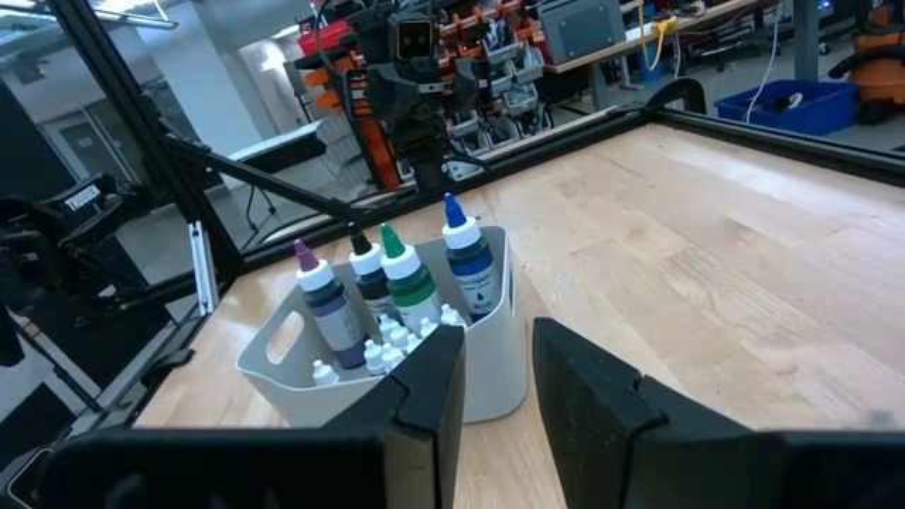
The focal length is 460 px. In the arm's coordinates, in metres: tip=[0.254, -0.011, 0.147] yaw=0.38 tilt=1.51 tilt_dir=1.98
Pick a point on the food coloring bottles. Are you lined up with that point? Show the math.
Food coloring bottles: pixel (410, 283)
Where the gripper would land if lowered vertically: below the picture
Offset right in the picture ≈ -0.071 m
Offset up in the picture ≈ 0.200 m
Picture right, in the arm's axes = (cos(yaw), sin(yaw)) = (cos(0.38), sin(0.38)) = (0.929, 0.371)
Picture up, in the arm's axes = (-sin(yaw), cos(yaw)) = (-0.371, 0.929)
Move = offset right × picture right + offset up × picture up = -0.071 × (0.929, 0.371) + 0.200 × (-0.371, 0.929) = (-0.140, 0.159) m
Goal = tip + move = (0.254, -0.011) + (-0.140, 0.159) = (0.114, 0.148) m
Length of the move = √((-0.140)² + 0.159²) = 0.212 m
Lined up (within 0.02 m)? 0.212 ≥ 0.02, so no
